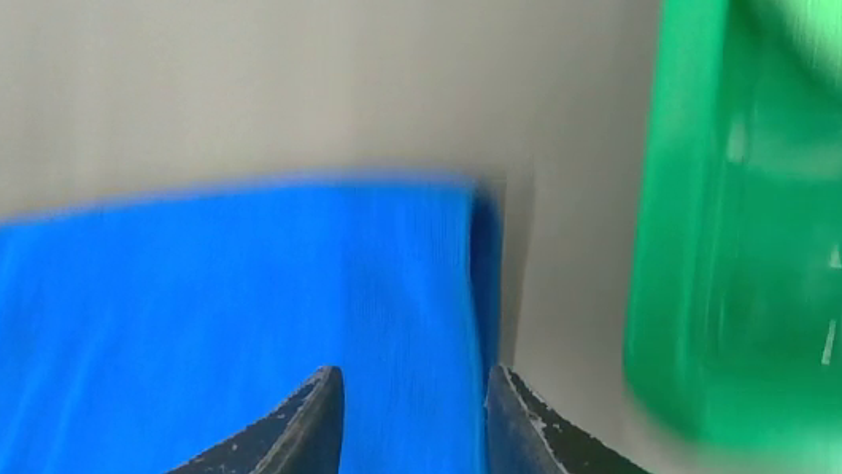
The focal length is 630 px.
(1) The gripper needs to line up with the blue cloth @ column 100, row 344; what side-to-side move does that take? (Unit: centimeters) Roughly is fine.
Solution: 13 cm to the left
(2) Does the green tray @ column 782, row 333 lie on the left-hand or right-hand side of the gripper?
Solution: Right
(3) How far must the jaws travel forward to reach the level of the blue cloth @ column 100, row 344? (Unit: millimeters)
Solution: 64 mm
